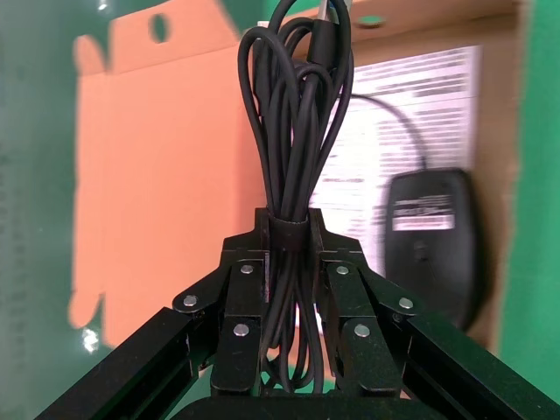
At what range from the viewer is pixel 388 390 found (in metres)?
0.08

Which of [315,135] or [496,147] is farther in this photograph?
[496,147]

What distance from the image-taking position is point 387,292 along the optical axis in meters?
0.11

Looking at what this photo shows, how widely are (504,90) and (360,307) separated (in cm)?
17.5

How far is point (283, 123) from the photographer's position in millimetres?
141

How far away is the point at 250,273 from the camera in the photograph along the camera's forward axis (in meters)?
0.12

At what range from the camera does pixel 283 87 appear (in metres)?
0.14

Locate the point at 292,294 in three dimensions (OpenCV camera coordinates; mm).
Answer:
(5, 35, 159)

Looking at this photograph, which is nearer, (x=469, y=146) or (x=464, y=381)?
(x=464, y=381)

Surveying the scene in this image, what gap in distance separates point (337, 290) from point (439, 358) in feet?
0.10

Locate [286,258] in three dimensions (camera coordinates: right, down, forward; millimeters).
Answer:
(3, 20, 155)

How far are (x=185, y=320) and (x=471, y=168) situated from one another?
187 mm

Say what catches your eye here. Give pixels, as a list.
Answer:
- white printed sheet [412,113]

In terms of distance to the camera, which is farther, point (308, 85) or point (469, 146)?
point (469, 146)

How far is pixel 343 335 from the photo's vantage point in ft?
0.31

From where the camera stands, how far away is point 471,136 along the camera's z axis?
21.7 cm

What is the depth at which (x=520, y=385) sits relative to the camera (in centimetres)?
8.2
